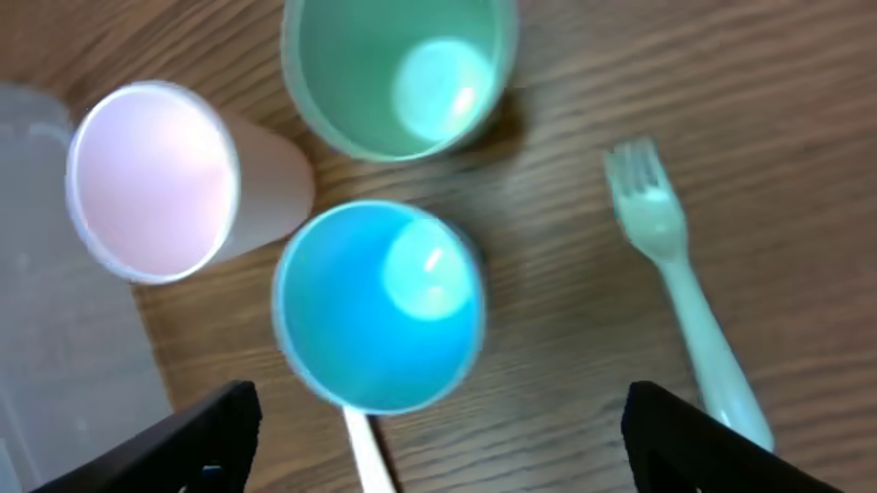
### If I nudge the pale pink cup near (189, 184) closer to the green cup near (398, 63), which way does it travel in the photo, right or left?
Right.

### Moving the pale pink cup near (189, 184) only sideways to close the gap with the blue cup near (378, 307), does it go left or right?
Right.

